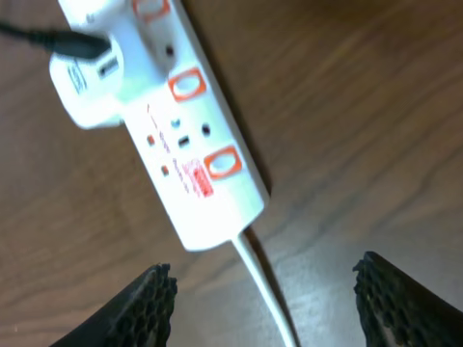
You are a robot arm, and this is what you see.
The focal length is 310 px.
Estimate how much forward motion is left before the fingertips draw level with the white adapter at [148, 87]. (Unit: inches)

4.3

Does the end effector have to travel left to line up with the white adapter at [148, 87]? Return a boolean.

True

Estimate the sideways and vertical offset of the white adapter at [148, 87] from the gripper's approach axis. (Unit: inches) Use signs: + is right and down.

(-2.4, -1.6)

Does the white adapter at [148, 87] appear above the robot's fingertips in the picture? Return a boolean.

True

